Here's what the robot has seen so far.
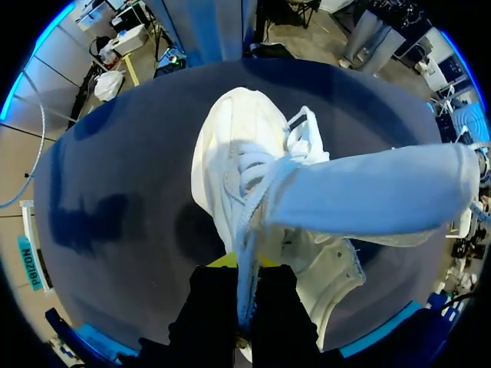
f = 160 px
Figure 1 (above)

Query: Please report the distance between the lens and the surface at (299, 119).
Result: Estimated at 20.7 cm.
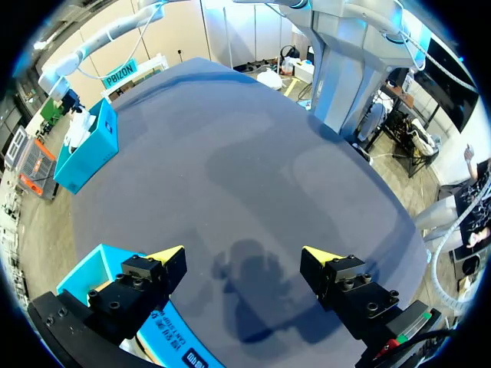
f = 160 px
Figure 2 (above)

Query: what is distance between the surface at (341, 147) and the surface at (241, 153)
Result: Around 30.5 cm, point to point.
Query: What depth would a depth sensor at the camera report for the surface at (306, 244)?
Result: I'd estimate 30.8 cm.
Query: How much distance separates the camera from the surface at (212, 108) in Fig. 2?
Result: Around 51.9 cm.
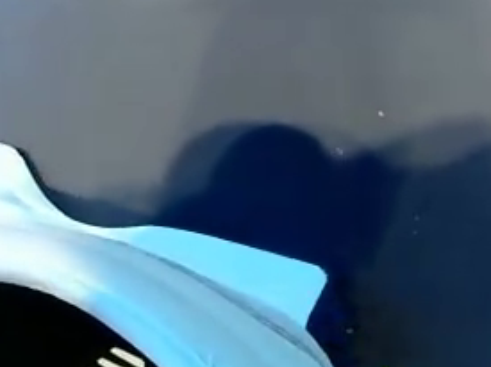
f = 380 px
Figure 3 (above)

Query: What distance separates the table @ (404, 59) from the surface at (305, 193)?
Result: It comes to 7.0 cm.
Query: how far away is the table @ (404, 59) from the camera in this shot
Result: 14.3 cm.
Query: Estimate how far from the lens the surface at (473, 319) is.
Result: Approximately 12.8 cm.
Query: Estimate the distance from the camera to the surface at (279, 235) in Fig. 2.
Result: 32.1 cm or so.
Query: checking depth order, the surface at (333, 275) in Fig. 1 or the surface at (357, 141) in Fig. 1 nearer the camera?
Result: The surface at (333, 275) in Fig. 1 is nearer.
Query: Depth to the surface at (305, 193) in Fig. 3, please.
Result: It's 14.3 cm away.
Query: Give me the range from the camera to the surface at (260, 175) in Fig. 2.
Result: It's roughly 38.6 cm from the lens.
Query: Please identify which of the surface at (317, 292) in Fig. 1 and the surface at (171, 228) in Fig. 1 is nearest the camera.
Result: The surface at (317, 292) in Fig. 1 is the nearer one.
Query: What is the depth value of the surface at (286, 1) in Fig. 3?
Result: 15.2 cm.
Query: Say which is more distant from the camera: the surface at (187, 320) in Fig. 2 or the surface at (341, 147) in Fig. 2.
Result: Looks like the surface at (341, 147) in Fig. 2.
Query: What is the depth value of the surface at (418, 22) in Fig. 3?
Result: 14.4 cm from the camera.
